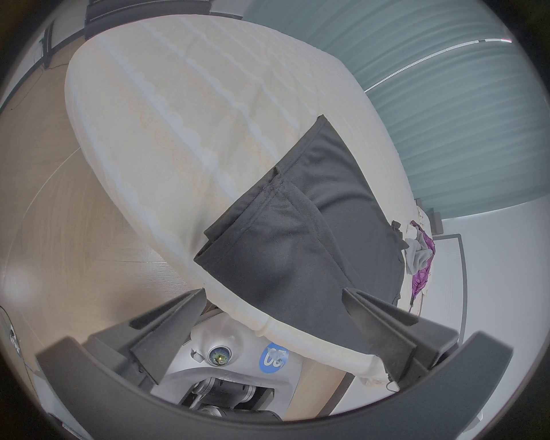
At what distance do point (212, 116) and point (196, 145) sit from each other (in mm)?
43

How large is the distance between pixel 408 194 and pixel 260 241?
1.203 metres

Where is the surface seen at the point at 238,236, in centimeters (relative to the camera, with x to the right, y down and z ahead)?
(-3.2, 1.5, 13.2)

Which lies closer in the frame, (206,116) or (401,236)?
(206,116)

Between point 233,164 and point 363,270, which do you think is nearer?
point 233,164

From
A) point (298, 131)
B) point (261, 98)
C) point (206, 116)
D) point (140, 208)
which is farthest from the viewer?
point (298, 131)

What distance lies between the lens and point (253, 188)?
0.151m

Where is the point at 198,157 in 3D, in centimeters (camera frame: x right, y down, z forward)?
(-7.1, -5.8, 12.2)

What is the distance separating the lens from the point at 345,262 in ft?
0.713

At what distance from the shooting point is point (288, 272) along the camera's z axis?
0.509 ft

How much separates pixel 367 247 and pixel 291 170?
22.7 cm

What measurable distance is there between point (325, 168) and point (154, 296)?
61.1cm

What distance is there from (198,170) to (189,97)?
9.2 cm

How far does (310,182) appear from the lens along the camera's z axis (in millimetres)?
196

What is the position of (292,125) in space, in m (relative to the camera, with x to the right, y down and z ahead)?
(0.027, -0.143, 0.202)

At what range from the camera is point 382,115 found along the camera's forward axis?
100.9cm

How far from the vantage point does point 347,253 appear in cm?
22.6

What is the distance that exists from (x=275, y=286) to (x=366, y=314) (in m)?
0.097

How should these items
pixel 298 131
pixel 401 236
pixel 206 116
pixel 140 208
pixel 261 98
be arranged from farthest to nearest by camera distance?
pixel 401 236 > pixel 298 131 > pixel 261 98 > pixel 206 116 > pixel 140 208

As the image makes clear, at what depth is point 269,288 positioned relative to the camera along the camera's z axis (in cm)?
14.1

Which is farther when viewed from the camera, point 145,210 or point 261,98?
point 261,98

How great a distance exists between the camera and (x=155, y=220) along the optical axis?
0.106 meters

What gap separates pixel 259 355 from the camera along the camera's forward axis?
275 millimetres
